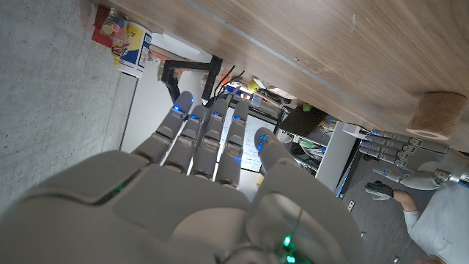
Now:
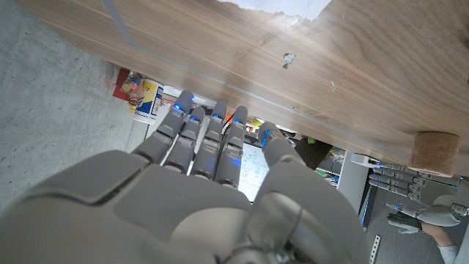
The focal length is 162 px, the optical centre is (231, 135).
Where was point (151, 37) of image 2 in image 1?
out of view
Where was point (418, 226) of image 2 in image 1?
[390, 194]
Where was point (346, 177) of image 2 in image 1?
[334, 146]
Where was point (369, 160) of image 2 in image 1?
[360, 130]
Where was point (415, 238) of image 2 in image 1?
[385, 204]
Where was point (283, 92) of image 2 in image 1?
[291, 35]
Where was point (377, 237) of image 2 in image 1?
[351, 203]
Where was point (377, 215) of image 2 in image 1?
[354, 184]
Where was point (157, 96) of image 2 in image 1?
[145, 44]
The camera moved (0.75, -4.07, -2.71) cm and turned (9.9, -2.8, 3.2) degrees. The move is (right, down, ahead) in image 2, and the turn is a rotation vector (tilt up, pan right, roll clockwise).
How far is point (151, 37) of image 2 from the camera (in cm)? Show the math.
Same point in image 1: out of view, so can't triangulate
Depth: about 30.2 cm
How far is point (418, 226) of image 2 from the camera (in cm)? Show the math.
Same point in image 1: (390, 194)
Lens distortion: small, but non-square pixels can throw off triangulation
Depth: about 117.4 cm
